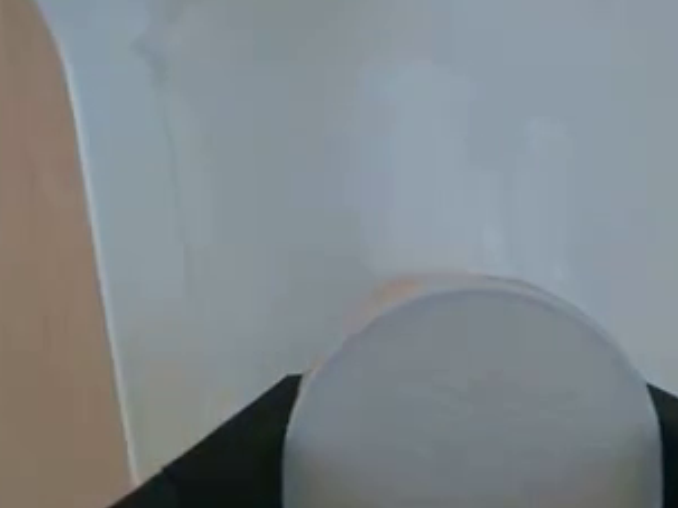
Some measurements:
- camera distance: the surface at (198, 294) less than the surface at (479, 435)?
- No.
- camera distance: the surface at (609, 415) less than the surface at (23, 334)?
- Yes.
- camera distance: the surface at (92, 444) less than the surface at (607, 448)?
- No.
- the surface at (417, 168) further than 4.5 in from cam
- Yes.
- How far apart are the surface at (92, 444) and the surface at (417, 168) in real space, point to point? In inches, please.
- 4.5 in.
